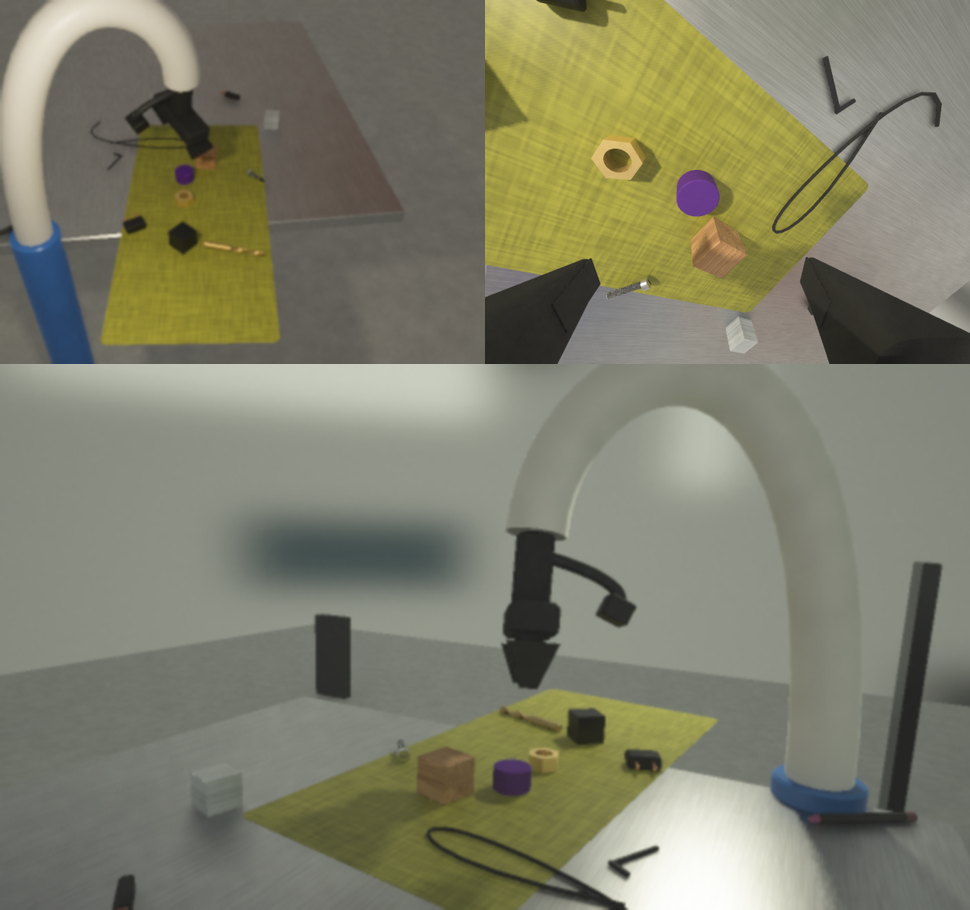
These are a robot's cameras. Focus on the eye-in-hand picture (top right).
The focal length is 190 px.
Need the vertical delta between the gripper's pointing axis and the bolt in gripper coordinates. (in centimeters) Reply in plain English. 12.4 cm down.
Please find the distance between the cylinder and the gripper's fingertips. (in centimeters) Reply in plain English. The gap is 8.4 cm.
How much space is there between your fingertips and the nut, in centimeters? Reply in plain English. Approximately 12.1 cm.
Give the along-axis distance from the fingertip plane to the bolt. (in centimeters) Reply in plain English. Close to 8.8 cm.
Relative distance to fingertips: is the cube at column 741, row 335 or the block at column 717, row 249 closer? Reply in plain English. The nearer one: the block.
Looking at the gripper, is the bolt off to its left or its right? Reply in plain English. Pretty sure it's left.
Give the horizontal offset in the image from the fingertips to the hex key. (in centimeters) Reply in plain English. About 11.8 cm right, I think.
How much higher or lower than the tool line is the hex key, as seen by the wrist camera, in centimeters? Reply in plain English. Just 9.1 cm up.
